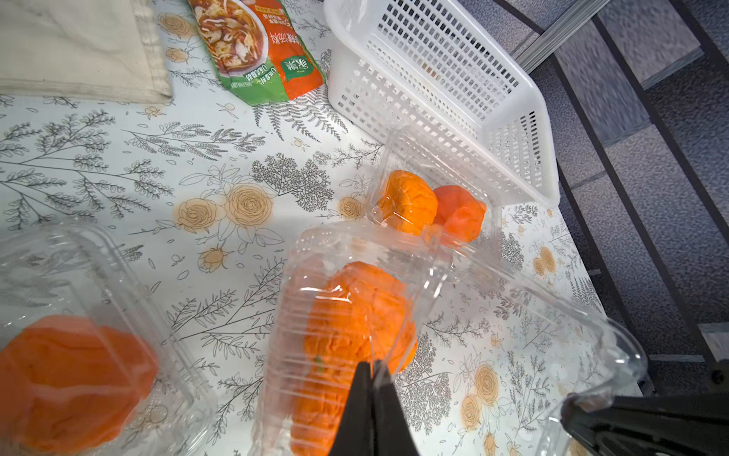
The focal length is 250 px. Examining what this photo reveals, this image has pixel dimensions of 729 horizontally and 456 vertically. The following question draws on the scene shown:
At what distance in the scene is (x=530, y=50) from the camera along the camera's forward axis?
652 mm

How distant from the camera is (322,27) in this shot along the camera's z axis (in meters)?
0.379

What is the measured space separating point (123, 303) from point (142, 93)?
16.5cm

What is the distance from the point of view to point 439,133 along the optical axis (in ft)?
0.955

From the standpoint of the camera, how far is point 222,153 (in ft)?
0.795

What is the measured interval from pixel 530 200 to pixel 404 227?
0.617ft

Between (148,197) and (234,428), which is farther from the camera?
(148,197)

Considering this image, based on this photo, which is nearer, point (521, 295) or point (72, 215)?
point (72, 215)

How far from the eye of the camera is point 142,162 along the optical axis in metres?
0.207

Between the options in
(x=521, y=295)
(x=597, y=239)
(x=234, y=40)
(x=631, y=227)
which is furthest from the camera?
(x=597, y=239)

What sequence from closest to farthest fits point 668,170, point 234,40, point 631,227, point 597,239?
point 234,40
point 668,170
point 631,227
point 597,239

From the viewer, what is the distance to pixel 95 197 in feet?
0.609

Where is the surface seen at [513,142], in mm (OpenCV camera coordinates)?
(247, -135, 438)

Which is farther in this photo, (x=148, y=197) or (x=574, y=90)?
(x=574, y=90)

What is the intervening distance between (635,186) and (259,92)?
2.301 ft

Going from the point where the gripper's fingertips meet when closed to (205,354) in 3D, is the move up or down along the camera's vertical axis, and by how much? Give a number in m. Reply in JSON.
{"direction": "down", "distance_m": 0.037}

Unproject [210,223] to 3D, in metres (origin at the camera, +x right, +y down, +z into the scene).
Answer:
(-0.134, -0.003, 0.217)

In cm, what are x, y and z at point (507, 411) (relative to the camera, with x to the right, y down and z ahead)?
(16.6, 20.7, 30.5)

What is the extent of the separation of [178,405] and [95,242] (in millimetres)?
119

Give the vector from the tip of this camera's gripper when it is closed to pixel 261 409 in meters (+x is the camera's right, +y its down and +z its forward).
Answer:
(-0.079, 0.075, 0.092)

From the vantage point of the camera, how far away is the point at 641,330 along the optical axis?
517 millimetres

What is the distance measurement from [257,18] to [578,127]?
68.7 centimetres

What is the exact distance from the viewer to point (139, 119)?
0.217m

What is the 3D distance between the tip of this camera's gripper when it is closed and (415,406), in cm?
19.8

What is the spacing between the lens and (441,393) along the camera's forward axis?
0.270 m

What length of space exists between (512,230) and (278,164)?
396 mm

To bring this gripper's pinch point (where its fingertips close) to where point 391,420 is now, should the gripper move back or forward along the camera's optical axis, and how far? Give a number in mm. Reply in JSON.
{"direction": "back", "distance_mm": 29}
